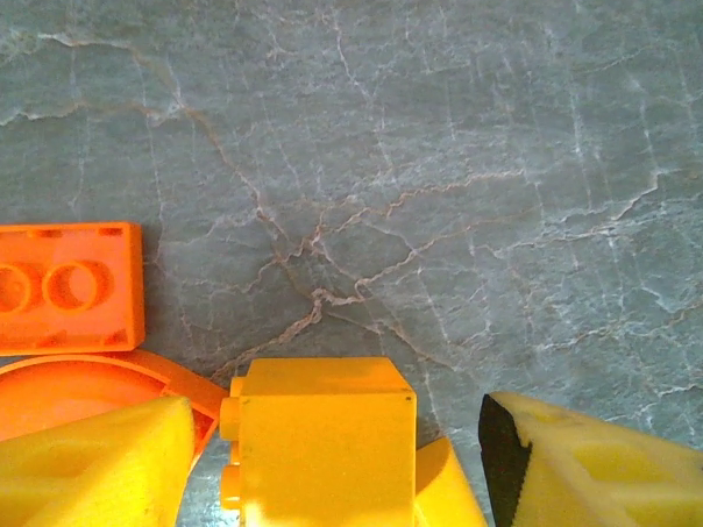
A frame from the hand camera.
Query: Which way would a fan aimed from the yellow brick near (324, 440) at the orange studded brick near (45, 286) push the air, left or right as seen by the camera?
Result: left
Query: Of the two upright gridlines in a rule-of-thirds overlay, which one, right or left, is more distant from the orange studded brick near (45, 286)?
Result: right
